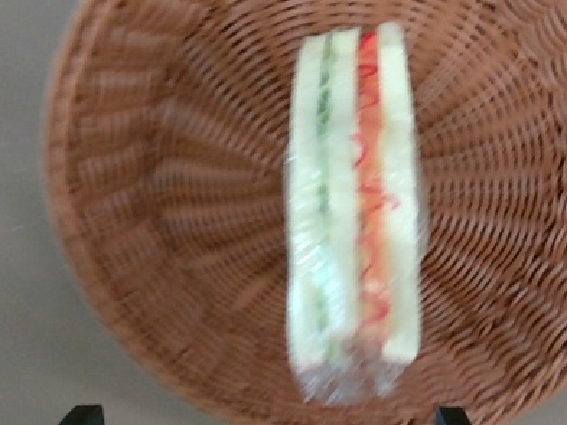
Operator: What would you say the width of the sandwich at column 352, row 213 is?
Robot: Something like 5.2 centimeters.
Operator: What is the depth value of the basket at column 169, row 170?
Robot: About 30.9 centimeters.
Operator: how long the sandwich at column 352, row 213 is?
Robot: It measures roughly 16.0 centimeters.
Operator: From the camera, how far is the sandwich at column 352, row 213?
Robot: I'd estimate 21.6 centimeters.
